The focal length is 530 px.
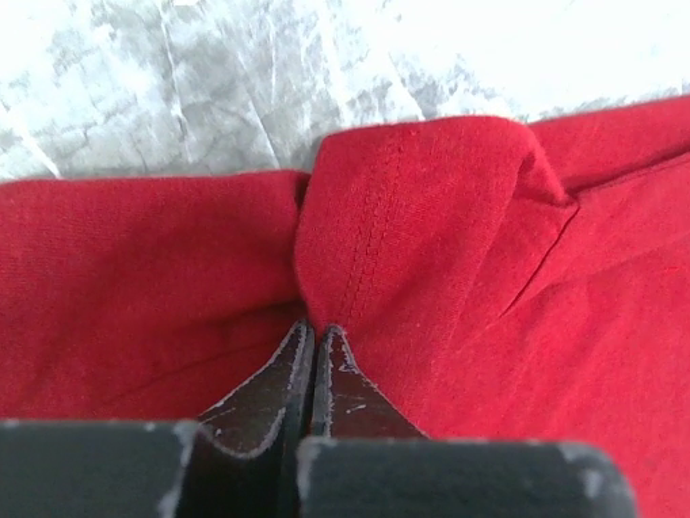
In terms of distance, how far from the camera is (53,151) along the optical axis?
129 mm

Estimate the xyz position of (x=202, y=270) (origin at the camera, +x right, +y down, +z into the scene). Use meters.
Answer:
(-0.038, 0.003, 0.141)

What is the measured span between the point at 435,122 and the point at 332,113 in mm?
32

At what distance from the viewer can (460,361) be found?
0.187 m

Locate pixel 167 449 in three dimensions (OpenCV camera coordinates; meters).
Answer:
(-0.011, 0.012, 0.034)

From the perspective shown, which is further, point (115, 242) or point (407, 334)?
point (407, 334)

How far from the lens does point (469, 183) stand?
0.150 metres

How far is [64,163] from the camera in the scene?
13.0 cm

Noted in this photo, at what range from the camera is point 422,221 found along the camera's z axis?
149mm

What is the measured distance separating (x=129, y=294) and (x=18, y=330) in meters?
0.026

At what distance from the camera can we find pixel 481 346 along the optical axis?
0.625 ft

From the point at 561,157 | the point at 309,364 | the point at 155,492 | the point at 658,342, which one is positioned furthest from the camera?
the point at 658,342

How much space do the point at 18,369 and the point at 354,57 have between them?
12.5 cm

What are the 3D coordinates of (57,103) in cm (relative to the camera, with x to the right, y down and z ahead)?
(-7.0, -3.8, 12.8)

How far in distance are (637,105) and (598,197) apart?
58 mm

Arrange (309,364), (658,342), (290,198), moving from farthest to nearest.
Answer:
(658,342), (290,198), (309,364)

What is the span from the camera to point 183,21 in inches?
5.50

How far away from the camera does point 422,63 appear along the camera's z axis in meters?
0.173

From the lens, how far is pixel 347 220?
14.5 centimetres

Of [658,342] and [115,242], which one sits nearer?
[115,242]

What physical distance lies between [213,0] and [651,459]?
26.5cm

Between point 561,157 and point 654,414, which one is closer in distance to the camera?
point 561,157
